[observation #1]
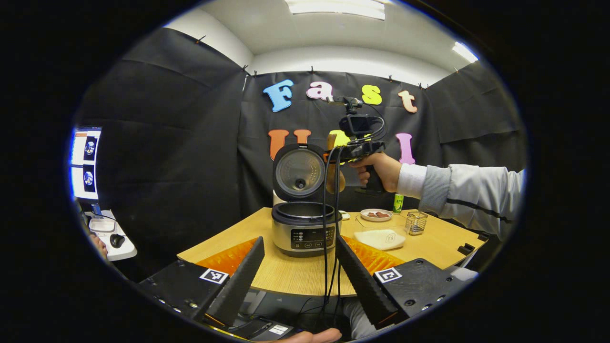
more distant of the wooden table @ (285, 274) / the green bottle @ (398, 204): The green bottle.
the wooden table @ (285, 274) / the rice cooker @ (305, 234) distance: 5 in.
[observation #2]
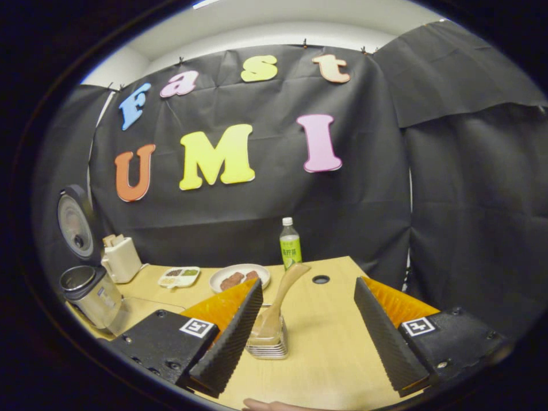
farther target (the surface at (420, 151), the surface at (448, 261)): The surface at (420, 151).
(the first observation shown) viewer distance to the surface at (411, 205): 40 in.
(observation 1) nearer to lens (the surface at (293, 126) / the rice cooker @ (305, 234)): The rice cooker @ (305, 234).
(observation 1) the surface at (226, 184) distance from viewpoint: 38 in.
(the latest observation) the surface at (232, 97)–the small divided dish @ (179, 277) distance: 36 in.
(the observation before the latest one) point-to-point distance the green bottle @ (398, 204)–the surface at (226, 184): 46 in.
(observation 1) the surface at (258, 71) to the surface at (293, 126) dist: 34 in.
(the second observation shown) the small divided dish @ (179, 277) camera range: 22 in.
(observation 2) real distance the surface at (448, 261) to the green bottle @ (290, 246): 28 in.
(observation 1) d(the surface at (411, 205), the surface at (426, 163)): 17 in.
